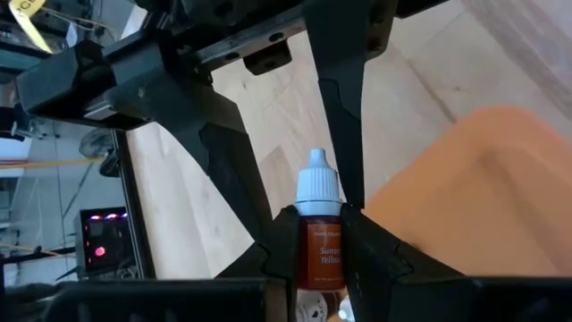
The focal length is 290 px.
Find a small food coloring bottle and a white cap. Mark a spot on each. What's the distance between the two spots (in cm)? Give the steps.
Small food coloring bottle: at (319, 255), depth ≈ 9.0 cm
White cap: at (318, 182), depth ≈ 10.0 cm
Gap across the image ≈ 2.2 cm
Depth gap = 10.0 − 9.0 = 1.0 cm
Distance = √(gap across the image² + depth gap²) = √(2.2² + 1.0²) = 2.4 cm
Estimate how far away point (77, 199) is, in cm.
384.3
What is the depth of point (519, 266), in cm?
16.4
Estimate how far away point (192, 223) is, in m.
0.402
